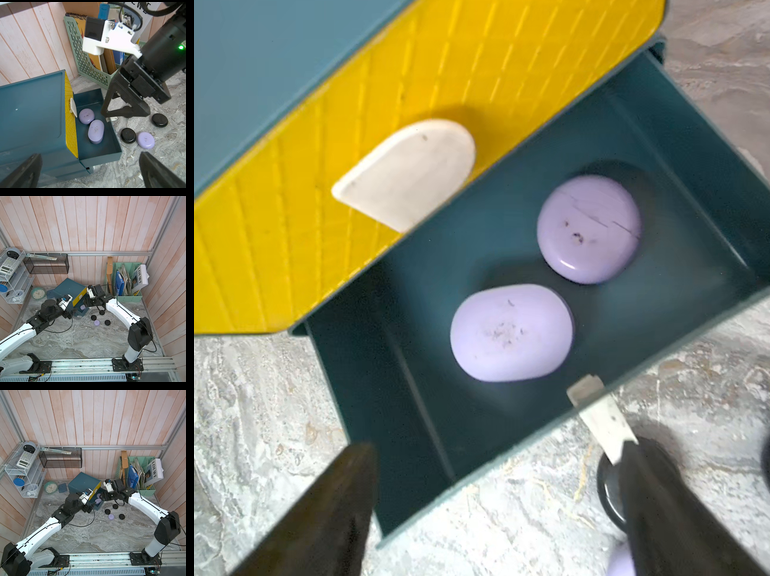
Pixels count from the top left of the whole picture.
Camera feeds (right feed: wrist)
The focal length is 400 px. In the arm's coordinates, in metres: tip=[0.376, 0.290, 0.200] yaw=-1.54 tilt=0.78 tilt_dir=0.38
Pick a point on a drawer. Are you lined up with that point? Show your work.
Drawer: pixel (742, 231)
Where the gripper would land if lowered vertically: (592, 391)
Error right in the image ≈ 0.078 m
Error up in the image ≈ 0.071 m
Image right, in the arm's axes = (cos(yaw), sin(yaw)) = (cos(-1.54), sin(-1.54)) = (0.031, -1.000)
Image up, in the arm's axes = (-sin(yaw), cos(yaw)) = (1.000, 0.031)
Move = error right × image right + error up × image up = 0.078 × (0.031, -1.000) + 0.071 × (1.000, 0.031) = (0.073, -0.076) m
Target = tip + move = (0.376, 0.290) + (0.073, -0.076) = (0.449, 0.214) m
Length of the move = √(0.073² + (-0.076)²) = 0.105 m
Lined up (within 0.02 m)? 0.105 ≥ 0.02, so no
